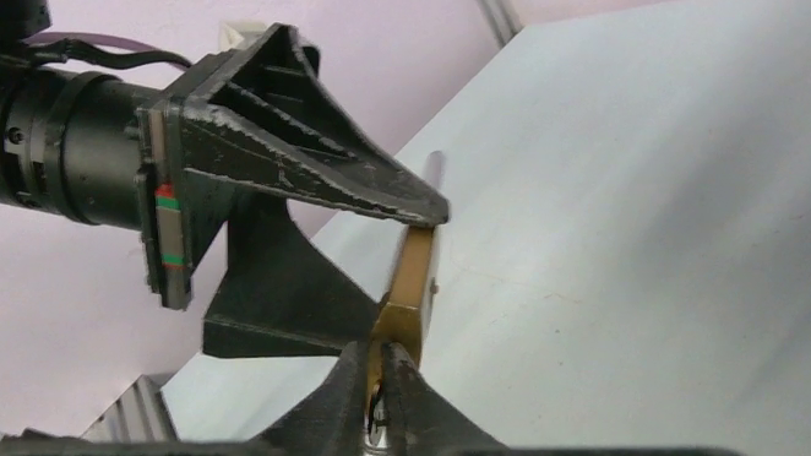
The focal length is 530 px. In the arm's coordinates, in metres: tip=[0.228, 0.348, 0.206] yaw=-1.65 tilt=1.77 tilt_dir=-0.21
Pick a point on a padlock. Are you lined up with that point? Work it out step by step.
Padlock: pixel (414, 286)
Going straight down, the gripper lands: below the image
Gap right in the image: about 0.018 m
Gap up in the image: about 0.010 m
Image right, in the arm's axes = (cos(yaw), sin(yaw)) = (cos(-1.65), sin(-1.65)) = (-0.079, -0.997)
Image up, in the arm's axes = (-sin(yaw), cos(yaw)) = (0.997, -0.079)
Move = gap right * image right + gap up * image up = 0.018 * (-0.079, -0.997) + 0.010 * (0.997, -0.079) = (0.009, -0.019) m
Target = tip + move = (0.228, 0.348) + (0.009, -0.019) = (0.237, 0.329) m
Length of the move = sqrt(0.009^2 + (-0.019)^2) = 0.021 m
Lined up (within 0.02 m)? 0.021 >= 0.02, so no
